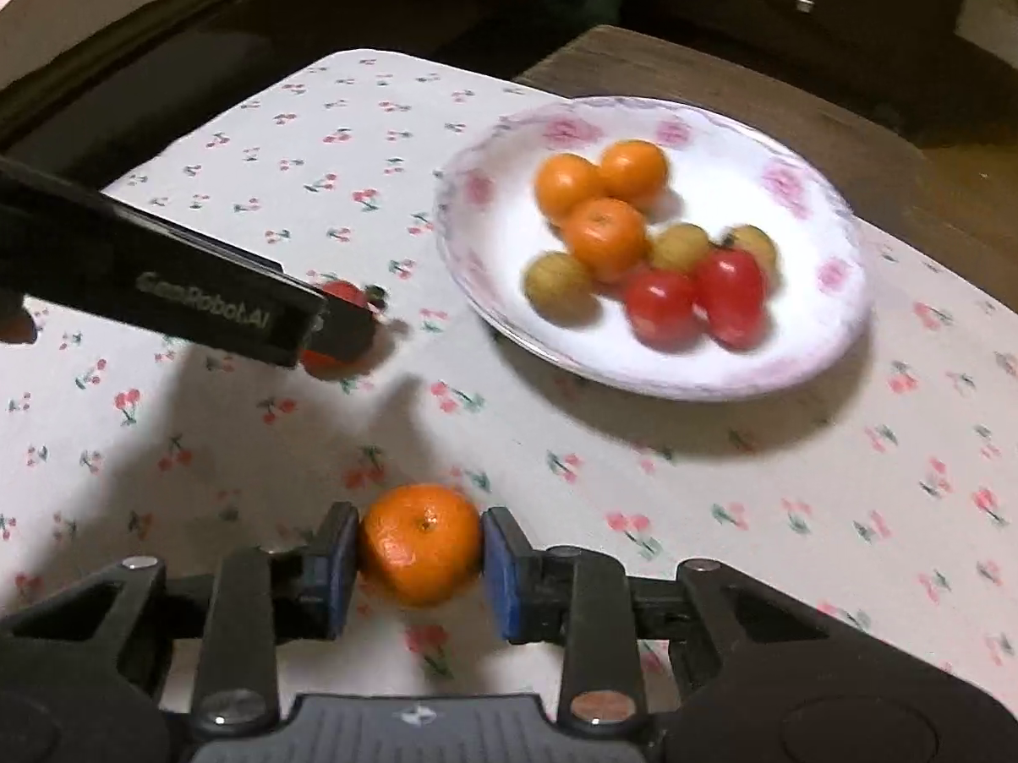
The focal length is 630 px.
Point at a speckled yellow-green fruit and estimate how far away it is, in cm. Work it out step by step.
Location: (559, 288)
Opposite edges: (549, 251), (566, 325)
Span in the image = √((566 − 549)² + (325 − 251)²) = 76 px
True span ≈ 2.9 cm
Distance = focal length × true span / span in the image = 630 × 2.9 / 76 = 24.0 cm
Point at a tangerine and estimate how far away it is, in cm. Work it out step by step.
Location: (422, 532)
Opposite edges: (420, 484), (420, 606)
Span in the image = 606 − 484 = 122 px
True span ≈ 2.8 cm
Distance = focal length × true span / span in the image = 630 × 2.8 / 122 = 14.5 cm
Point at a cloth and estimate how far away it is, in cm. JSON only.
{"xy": [911, 490], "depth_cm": 17.9}
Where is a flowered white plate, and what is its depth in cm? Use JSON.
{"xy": [728, 174], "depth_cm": 27.4}
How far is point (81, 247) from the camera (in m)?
0.106
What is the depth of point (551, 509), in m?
0.202
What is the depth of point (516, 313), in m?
0.237
